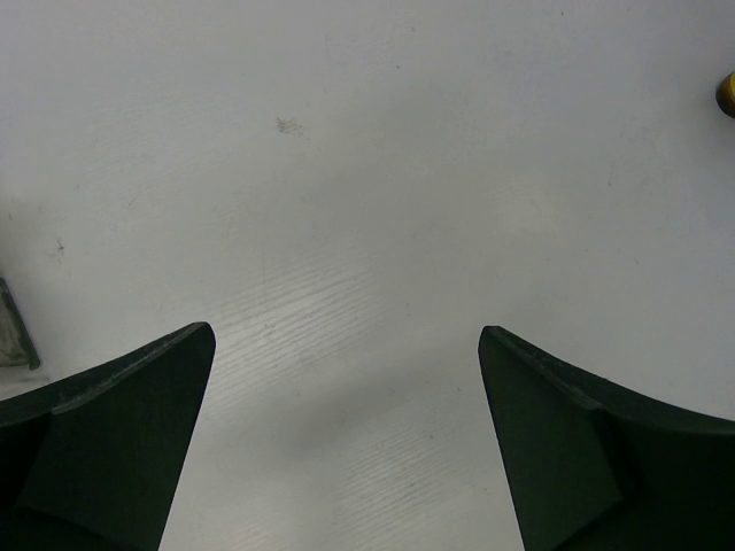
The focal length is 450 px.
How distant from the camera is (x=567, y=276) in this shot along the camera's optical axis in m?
0.36

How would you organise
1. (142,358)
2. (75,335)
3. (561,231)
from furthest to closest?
(561,231)
(75,335)
(142,358)

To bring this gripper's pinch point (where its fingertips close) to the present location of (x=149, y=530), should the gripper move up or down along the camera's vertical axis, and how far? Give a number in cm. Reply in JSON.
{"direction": "down", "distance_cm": 4.3}

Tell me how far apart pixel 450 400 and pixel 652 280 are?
194 millimetres

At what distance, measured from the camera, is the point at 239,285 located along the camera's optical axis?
335 millimetres

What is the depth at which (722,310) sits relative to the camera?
36.1 centimetres

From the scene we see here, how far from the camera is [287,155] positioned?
0.35 metres

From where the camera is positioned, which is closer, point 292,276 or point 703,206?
point 292,276

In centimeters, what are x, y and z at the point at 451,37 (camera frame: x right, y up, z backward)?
(7.7, 21.2, -38.4)

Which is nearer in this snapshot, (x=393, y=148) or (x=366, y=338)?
(x=366, y=338)

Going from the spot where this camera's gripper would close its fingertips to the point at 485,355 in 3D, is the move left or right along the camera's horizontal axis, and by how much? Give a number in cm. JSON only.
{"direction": "right", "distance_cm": 4.5}

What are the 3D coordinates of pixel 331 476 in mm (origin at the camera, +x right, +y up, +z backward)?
(-22, -138, -318)

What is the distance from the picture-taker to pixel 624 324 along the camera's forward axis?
1.157ft

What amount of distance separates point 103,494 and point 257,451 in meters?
0.24

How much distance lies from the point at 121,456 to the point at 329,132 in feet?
1.02

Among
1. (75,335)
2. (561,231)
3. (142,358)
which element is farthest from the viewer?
(561,231)

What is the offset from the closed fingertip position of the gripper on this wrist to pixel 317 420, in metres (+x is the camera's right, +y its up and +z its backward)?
(-0.027, -0.083, -0.174)

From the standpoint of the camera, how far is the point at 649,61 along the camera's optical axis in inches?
15.53

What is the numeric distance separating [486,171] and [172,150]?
0.820 ft

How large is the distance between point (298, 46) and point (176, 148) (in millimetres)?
132

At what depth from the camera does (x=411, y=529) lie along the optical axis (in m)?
0.32

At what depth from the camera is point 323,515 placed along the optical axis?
313 millimetres

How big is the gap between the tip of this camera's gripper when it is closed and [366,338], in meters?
0.19

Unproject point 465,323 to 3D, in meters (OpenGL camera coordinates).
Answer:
(0.079, -0.031, -0.343)

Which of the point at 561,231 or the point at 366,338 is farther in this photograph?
the point at 561,231

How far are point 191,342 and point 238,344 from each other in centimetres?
20.2

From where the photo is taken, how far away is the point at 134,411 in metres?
0.10
